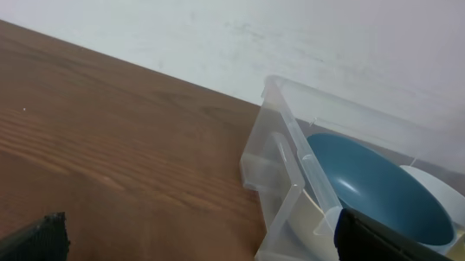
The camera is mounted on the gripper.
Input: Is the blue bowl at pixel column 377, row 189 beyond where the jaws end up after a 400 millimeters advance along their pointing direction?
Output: Nope
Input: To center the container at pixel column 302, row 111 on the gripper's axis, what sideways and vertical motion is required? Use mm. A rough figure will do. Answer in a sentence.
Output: It's 153 millimeters right and 87 millimeters down in the gripper's frame.
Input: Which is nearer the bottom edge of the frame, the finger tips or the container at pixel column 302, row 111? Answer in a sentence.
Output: The finger tips are closer to the bottom edge than the container at pixel column 302, row 111.
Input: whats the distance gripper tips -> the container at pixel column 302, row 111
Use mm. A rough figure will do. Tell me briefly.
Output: Estimated at 349 millimeters.
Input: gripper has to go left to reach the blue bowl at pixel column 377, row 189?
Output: Nope
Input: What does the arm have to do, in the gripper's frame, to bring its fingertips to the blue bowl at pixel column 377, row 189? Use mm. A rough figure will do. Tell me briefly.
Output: Move 237 millimeters right, 162 millimeters down and 220 millimeters forward.
